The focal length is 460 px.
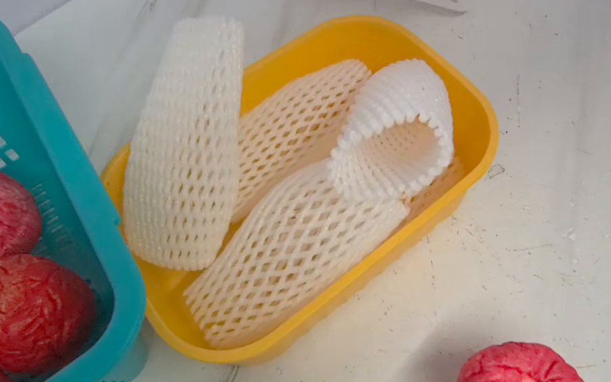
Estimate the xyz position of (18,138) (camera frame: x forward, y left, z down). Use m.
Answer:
(0.376, 0.215, -0.035)

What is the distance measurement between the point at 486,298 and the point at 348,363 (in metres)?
0.103

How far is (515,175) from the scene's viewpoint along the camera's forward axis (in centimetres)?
34.3

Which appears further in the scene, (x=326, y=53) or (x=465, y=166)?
(x=326, y=53)

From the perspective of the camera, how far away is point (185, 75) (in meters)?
0.278

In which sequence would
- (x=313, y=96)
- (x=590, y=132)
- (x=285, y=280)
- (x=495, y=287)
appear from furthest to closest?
(x=590, y=132) → (x=313, y=96) → (x=495, y=287) → (x=285, y=280)

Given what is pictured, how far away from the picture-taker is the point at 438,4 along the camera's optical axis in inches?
17.07

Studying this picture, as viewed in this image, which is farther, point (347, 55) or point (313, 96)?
point (347, 55)

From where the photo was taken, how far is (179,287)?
0.289 metres

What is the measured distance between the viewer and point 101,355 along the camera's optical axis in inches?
7.98

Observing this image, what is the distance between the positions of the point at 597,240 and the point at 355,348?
0.614ft

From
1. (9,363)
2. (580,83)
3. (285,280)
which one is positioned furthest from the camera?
(580,83)

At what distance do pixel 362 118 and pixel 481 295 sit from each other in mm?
153

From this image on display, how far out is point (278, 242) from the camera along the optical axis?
0.250 meters

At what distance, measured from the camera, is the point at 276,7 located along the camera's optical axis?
468mm

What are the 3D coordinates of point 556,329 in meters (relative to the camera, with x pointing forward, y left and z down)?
(0.281, -0.166, 0.085)

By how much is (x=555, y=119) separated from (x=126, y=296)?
0.338m

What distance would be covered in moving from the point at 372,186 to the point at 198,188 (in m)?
0.102

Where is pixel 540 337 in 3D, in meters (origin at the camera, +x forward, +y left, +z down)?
(0.279, -0.154, 0.090)

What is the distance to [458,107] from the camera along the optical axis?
12.51 inches

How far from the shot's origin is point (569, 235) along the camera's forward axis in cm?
31.2

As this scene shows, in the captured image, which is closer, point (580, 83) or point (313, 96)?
point (313, 96)

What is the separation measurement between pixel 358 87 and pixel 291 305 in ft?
0.521
